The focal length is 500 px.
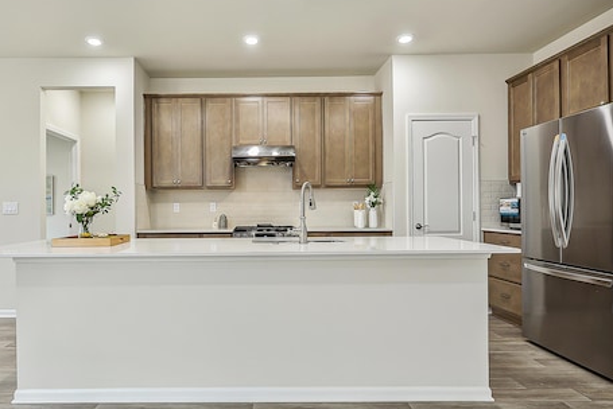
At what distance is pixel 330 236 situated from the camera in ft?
17.0

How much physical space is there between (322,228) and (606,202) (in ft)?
9.66

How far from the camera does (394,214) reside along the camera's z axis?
17.0ft

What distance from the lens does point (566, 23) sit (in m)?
4.51

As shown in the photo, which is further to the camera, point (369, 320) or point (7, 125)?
point (7, 125)

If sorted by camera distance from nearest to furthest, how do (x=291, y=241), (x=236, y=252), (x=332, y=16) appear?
(x=236, y=252)
(x=291, y=241)
(x=332, y=16)

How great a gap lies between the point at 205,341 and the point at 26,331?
1.01 meters

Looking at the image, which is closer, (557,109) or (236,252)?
(236,252)

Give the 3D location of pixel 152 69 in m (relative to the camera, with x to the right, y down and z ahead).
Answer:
(-1.69, -1.48, 5.39)

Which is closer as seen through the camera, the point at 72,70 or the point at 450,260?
the point at 450,260

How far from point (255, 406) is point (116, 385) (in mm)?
795

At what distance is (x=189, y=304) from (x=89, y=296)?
0.56m

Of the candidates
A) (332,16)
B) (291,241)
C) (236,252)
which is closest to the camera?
(236,252)

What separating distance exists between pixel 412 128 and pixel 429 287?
268 cm

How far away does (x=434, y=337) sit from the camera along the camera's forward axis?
2820mm

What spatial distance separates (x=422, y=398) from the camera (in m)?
2.78

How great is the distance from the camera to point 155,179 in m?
5.39

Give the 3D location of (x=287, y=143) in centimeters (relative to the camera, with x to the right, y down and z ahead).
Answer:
(-22, -67, 548)

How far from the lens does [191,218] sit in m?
5.71

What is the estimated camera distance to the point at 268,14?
13.2 feet

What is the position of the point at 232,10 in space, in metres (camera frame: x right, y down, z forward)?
(-0.58, -1.52, 3.91)

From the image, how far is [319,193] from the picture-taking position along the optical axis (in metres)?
5.80

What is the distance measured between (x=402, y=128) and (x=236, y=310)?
3092 mm
